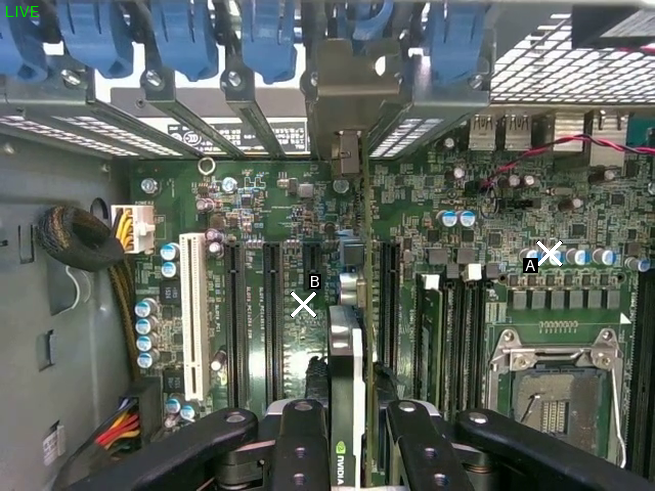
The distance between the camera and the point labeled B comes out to 0.217 m.
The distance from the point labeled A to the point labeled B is 0.135 m.
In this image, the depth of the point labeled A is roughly 0.216 m.
